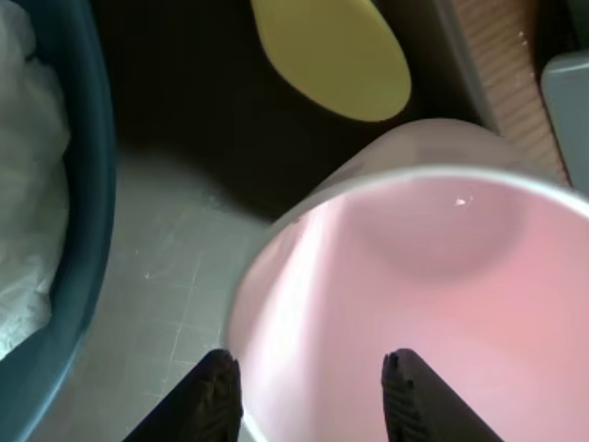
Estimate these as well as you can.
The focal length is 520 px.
Please estimate how far the pink cup at column 440, row 257 lies ahead of the gripper tips along its pointing axis. (in inches) Digits only. 2.0
Please estimate how far the yellow spoon at column 331, row 48 lies ahead of the gripper tips along its pointing axis. (in inches) Digits only. 3.1
For the yellow spoon at column 331, row 48, what's the left/right correction for the gripper? (in inches) Digits only. Use signs: + is right. 0.3
If you want to line up with the pink cup at column 440, row 257, is it a left or a right move? right
